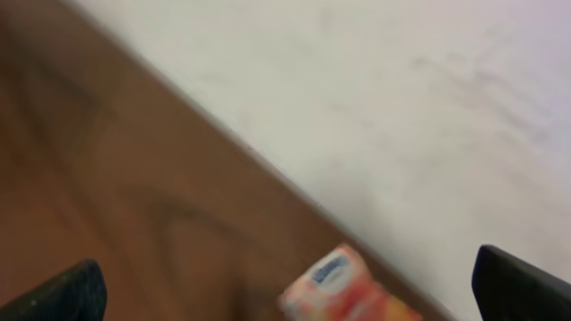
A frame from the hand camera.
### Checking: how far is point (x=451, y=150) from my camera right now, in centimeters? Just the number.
22.3

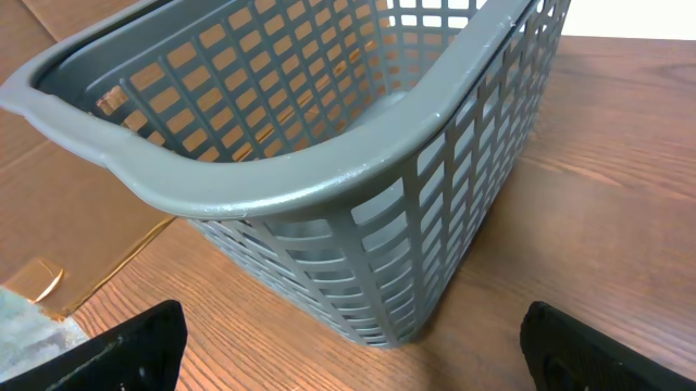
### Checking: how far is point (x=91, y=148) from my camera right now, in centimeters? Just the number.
14.1

